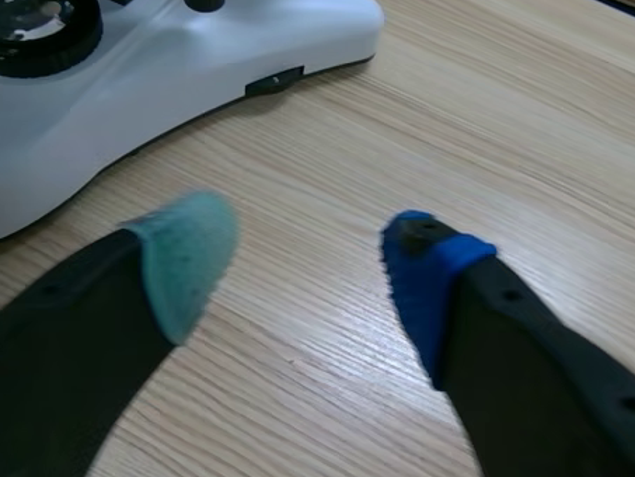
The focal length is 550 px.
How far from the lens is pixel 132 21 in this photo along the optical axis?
0.289 metres

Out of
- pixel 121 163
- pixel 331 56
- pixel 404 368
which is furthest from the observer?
pixel 331 56

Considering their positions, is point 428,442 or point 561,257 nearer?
point 428,442

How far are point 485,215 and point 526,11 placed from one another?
0.217 metres

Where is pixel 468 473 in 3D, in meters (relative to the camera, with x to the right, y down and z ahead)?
(0.075, 0.116, 0.270)

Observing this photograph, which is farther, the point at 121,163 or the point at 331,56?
the point at 331,56

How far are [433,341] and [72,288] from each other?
56 mm

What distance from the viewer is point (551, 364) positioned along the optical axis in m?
0.063

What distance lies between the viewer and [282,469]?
262mm

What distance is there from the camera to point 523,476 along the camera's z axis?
70mm

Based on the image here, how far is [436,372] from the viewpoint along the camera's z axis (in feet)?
0.309

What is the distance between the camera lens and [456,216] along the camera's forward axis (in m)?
0.341

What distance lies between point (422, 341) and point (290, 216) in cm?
23.5

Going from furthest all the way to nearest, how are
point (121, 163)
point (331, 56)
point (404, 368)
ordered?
point (331, 56) → point (121, 163) → point (404, 368)

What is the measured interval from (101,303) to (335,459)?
214mm

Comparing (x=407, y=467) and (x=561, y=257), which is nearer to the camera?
(x=407, y=467)

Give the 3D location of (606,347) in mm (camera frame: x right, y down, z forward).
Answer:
(167, 63, 309)

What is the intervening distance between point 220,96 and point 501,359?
0.952 feet

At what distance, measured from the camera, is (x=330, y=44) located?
35.4 cm

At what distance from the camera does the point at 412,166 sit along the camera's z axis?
0.355 m

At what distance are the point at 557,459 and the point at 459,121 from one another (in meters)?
0.341

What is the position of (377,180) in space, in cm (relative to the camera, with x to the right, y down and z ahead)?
(3.8, -3.7, 34.7)

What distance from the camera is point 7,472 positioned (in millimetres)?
65
